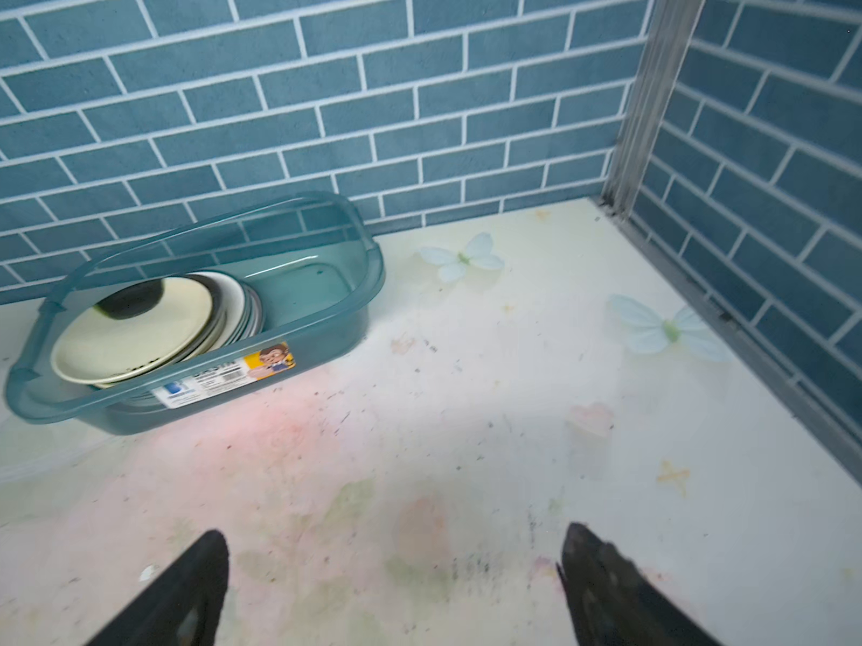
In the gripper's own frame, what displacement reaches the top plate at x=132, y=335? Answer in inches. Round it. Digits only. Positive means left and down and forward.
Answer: 11, 4, 12
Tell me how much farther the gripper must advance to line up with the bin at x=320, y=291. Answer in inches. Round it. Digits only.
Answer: 16
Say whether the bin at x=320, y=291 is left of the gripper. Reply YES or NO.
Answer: YES
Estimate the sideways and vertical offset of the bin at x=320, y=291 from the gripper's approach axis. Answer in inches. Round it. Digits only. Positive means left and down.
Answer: 4, 3
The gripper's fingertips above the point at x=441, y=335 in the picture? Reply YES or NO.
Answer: NO
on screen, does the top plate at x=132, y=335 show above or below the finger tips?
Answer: above
